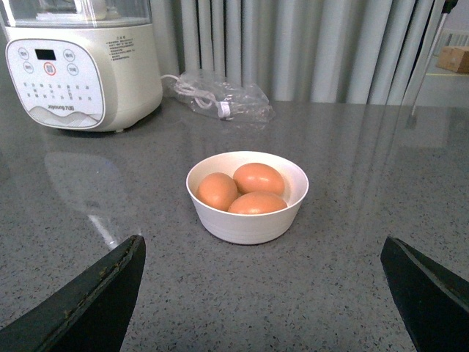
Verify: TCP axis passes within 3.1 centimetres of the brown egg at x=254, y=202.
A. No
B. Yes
A
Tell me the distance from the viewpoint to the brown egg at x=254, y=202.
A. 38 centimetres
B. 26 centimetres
B
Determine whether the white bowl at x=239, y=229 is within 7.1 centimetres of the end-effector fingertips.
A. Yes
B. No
B
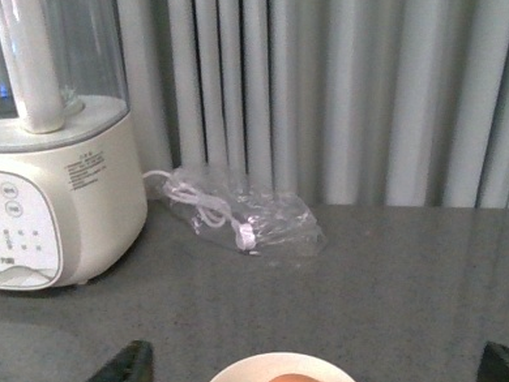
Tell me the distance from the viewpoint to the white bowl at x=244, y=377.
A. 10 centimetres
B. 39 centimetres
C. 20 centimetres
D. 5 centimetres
B
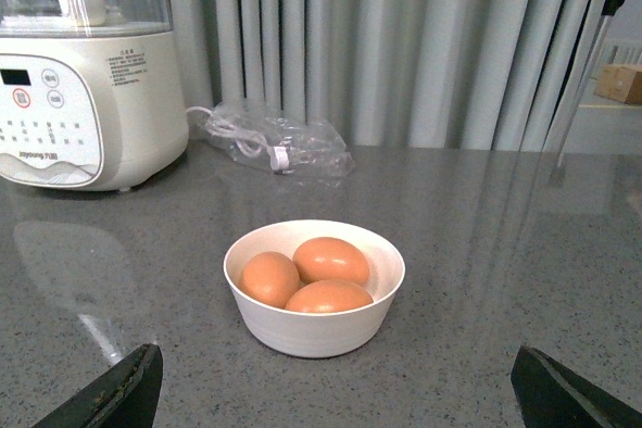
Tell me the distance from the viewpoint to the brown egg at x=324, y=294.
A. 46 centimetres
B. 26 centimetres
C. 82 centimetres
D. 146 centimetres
B
